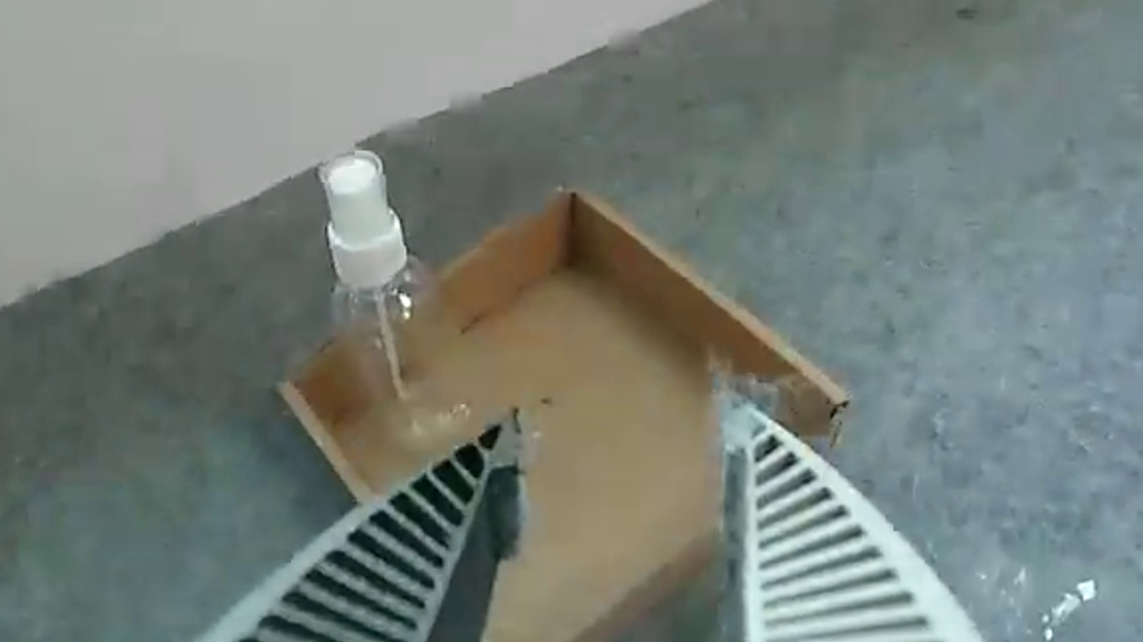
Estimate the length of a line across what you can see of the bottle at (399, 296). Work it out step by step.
Physical size: about 3.8 cm
Edges: (335, 327), (435, 279)
Size in the image = sqrt((435 - 335)^2 + (327 - 279)^2) = 111 px
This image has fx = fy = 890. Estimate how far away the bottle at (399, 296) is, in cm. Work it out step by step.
Depth = focal length * physical size / size in the image = 890 * 3.8 / 111 = 30.5 cm
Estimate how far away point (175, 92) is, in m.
0.423
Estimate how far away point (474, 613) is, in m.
0.112
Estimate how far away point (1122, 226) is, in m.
0.396
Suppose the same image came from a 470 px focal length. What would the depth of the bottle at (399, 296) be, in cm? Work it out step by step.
Depth = focal length * physical size / size in the image = 470 * 3.8 / 111 = 16.1 cm
